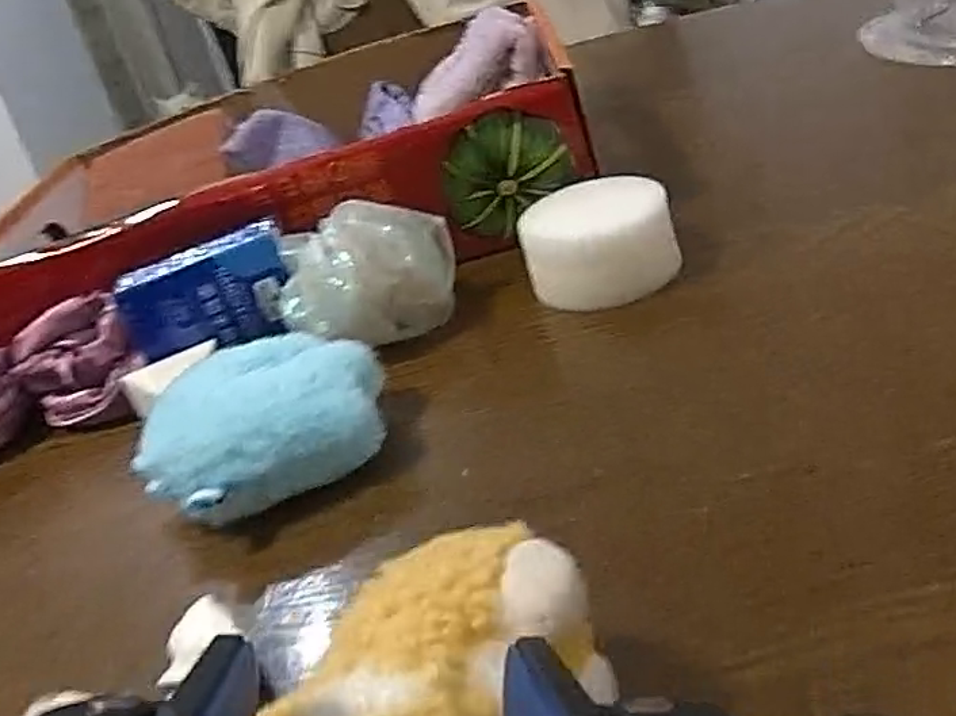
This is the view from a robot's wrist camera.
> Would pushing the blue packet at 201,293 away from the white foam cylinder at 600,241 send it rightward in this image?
No
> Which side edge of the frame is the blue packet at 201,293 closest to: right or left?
Left
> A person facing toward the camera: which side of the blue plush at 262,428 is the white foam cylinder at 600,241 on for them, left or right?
Left
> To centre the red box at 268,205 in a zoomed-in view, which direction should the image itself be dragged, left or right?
Right
